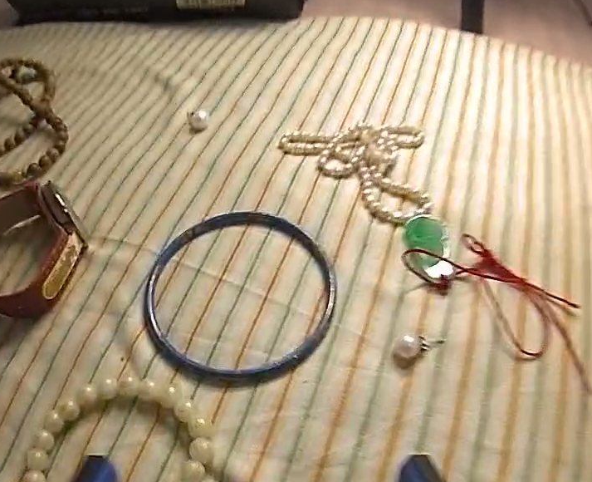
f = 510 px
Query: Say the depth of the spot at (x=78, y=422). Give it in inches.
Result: About 6.0 in.
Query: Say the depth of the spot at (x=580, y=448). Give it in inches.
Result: About 5.7 in.
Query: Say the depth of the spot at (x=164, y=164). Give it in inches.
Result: About 9.0 in.
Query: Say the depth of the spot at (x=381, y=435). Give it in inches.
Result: About 5.9 in.
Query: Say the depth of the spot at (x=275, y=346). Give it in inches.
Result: About 6.7 in.
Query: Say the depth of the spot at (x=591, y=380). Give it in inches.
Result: About 6.2 in.
